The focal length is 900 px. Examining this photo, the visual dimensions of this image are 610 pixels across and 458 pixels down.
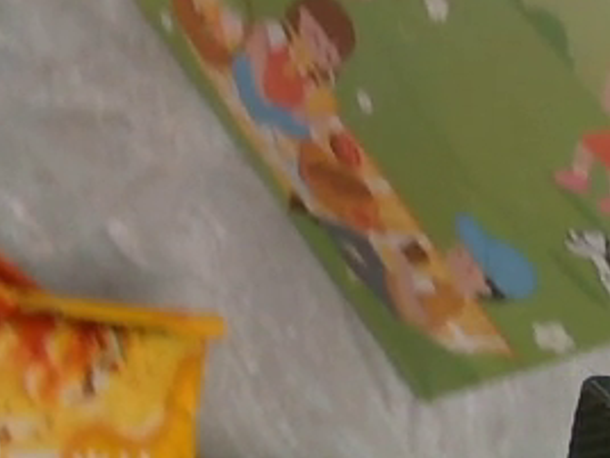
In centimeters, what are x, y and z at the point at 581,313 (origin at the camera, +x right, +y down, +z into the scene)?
(8.7, 2.6, 28.9)

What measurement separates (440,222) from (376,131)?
0.037m

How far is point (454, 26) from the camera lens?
250 millimetres

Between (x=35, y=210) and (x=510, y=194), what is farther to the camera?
(x=35, y=210)

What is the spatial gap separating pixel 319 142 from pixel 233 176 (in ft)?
0.188

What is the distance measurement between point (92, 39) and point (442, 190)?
158 millimetres

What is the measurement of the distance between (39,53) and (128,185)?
62mm

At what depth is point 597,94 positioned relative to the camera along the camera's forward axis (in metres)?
0.231

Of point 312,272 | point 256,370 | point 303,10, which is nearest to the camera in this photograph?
point 303,10

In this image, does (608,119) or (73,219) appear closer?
(608,119)

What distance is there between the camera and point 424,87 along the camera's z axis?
10.59 inches

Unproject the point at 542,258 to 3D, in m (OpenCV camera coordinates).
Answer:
(0.073, 0.008, 0.281)

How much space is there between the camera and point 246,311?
35.0cm

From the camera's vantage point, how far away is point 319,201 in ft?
1.128

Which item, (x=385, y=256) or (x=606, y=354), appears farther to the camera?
(x=606, y=354)

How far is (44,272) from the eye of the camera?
0.312 meters

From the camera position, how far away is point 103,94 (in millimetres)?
346

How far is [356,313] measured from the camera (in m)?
0.374

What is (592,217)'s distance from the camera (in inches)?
10.18

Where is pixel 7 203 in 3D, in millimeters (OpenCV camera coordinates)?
(-105, -9, 313)

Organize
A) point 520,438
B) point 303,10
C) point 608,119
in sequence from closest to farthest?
point 608,119, point 303,10, point 520,438

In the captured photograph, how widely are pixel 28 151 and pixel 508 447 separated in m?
0.233

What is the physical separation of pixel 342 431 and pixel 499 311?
0.276 ft
